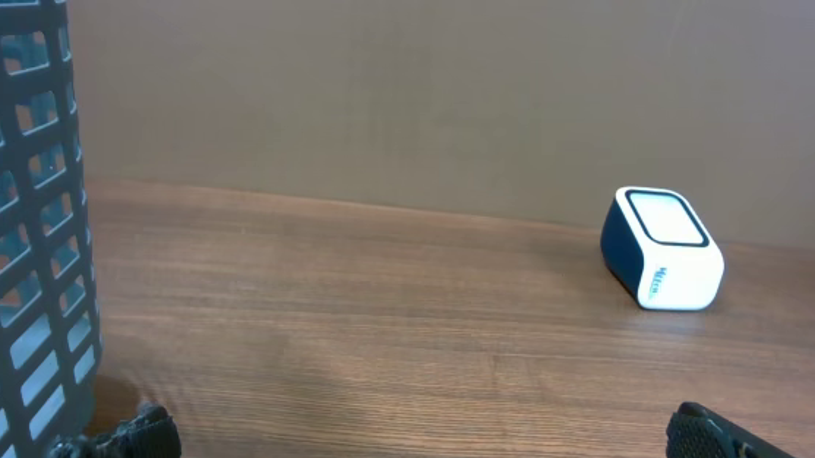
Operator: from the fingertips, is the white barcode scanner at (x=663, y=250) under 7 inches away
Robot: no
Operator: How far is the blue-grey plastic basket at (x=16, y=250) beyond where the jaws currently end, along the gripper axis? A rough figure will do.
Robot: 10 centimetres
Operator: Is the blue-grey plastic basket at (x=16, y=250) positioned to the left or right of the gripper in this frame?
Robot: left
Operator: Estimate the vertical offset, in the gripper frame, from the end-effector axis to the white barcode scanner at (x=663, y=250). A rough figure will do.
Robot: down 12 centimetres
